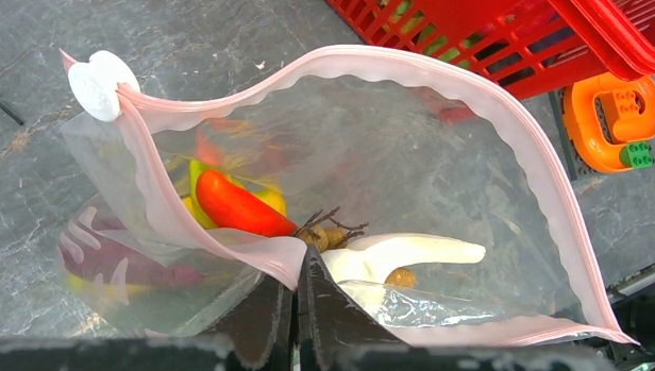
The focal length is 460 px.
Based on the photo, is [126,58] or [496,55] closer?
[496,55]

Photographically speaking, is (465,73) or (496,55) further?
(496,55)

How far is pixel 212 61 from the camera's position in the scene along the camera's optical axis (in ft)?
1.48

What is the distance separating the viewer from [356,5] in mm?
460

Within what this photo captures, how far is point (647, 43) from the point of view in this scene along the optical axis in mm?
284

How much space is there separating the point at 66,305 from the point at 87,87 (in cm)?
32.4

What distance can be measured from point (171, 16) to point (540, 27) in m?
0.33

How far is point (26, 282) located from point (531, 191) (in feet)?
1.25

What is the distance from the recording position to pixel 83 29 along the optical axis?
1.368 ft

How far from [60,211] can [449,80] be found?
0.35 metres

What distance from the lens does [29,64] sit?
39.6 cm

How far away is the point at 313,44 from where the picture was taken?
0.49 metres

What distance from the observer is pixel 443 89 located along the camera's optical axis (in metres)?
0.19

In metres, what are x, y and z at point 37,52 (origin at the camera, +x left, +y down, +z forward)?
(0.261, -0.120, 0.400)

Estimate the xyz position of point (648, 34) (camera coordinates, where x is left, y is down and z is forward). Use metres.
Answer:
(-0.218, -0.103, 0.325)

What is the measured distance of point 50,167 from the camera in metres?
0.39

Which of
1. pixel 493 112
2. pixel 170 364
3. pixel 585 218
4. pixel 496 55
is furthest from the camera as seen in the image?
pixel 585 218
